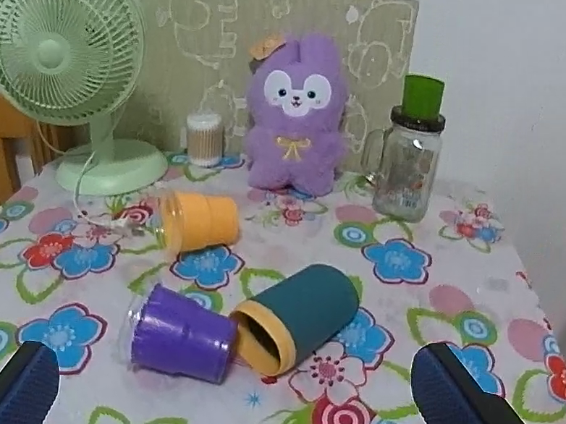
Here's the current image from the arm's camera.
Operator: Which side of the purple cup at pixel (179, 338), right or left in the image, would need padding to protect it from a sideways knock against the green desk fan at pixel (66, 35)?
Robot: Left
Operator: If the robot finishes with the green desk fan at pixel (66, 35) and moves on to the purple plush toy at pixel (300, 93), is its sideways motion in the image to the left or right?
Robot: Right
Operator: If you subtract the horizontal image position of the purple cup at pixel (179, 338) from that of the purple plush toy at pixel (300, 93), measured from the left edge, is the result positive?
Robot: Yes
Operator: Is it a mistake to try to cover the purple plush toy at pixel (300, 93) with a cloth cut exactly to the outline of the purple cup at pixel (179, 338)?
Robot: Yes
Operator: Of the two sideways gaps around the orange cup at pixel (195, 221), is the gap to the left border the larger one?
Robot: No
